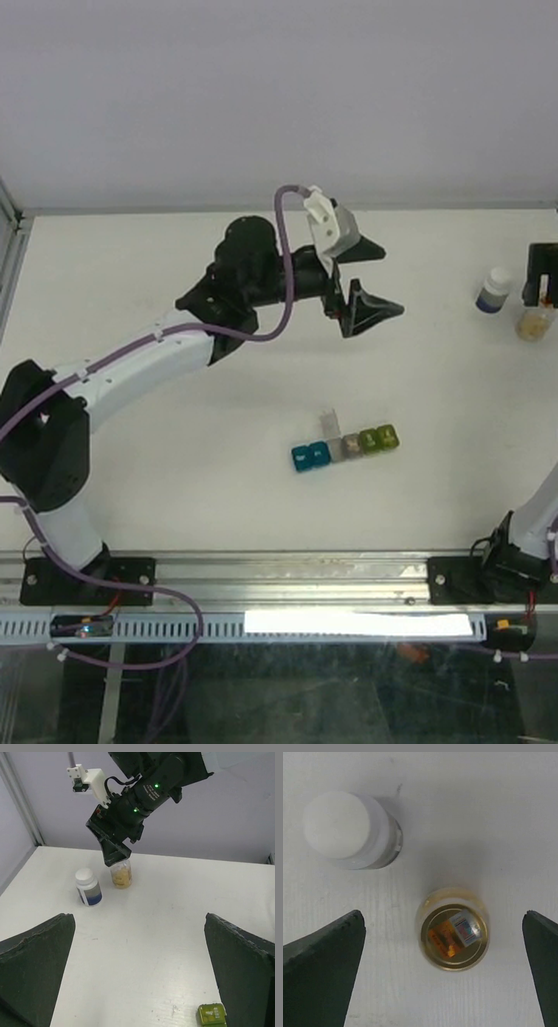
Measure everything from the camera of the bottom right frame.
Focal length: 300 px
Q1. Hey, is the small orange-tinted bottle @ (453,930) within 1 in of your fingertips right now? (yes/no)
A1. yes

